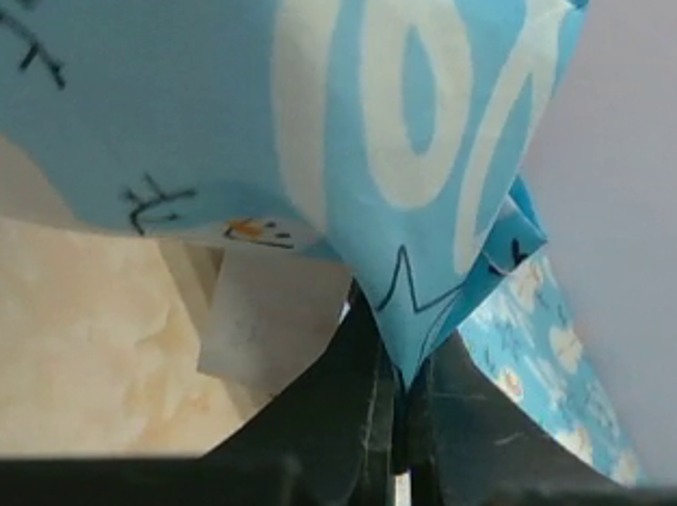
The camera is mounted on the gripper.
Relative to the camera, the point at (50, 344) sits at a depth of 28.3 centimetres.
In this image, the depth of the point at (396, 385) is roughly 10.1 centimetres.
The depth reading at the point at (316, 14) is 7.5 centimetres.
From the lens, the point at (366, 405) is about 9.3 centimetres away.
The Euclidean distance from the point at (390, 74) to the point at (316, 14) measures 1.0 centimetres.
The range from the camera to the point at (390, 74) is 8.0 centimetres.
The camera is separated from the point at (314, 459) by 7.9 centimetres.
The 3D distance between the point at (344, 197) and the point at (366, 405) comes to 2.3 centimetres.
